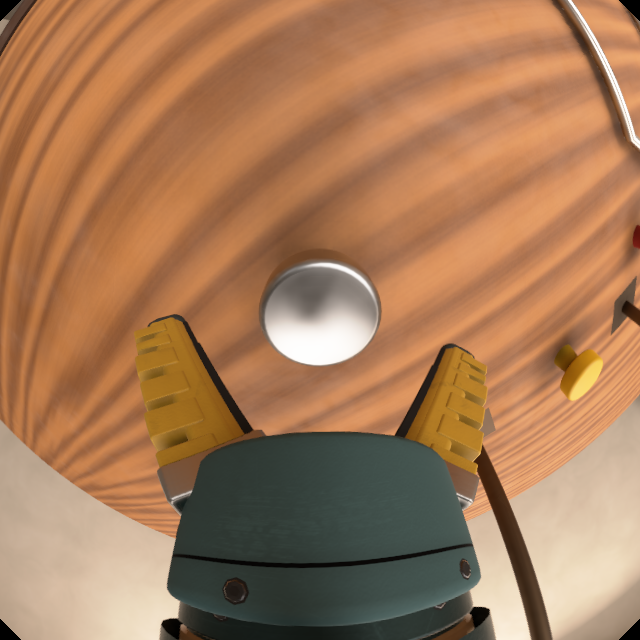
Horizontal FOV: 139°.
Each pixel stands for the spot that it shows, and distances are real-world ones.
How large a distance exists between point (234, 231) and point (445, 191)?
0.435 ft

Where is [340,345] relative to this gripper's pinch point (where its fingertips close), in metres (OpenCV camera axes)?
(0.012, -0.005, 0.014)

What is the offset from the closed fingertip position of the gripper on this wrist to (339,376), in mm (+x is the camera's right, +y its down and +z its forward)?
(18, 28, 91)

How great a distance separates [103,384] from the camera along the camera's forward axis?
0.21m

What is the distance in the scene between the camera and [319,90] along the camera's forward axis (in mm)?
107

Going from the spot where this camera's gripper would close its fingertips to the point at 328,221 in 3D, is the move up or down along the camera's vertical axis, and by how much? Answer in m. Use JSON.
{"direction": "up", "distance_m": 0.075}

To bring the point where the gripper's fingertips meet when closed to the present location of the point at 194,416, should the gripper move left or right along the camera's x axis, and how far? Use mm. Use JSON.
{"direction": "left", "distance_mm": 30}

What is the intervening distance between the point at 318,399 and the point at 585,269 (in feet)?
0.97

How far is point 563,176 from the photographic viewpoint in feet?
0.40

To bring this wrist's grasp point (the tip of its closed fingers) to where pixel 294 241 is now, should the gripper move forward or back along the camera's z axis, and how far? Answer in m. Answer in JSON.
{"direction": "forward", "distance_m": 0.036}

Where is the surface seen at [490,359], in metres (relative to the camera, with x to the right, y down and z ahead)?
(0.159, 0.037, 0.209)

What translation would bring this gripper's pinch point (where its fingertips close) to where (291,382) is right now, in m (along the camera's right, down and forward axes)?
(-0.021, 0.034, 0.093)

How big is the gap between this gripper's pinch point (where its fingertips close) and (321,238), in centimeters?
7.5

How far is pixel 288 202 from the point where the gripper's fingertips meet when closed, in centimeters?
9.0

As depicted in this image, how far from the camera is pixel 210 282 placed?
0.16m

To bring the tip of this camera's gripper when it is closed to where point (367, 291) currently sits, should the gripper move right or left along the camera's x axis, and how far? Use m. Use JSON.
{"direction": "right", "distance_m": 0.023}

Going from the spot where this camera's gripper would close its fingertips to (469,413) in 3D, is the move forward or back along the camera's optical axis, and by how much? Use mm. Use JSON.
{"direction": "back", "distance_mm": 44}

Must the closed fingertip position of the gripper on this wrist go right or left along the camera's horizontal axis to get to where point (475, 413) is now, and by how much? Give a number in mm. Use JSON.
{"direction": "right", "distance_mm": 54}

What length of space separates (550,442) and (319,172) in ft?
1.98

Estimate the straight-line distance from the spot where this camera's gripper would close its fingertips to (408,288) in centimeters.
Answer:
9.1
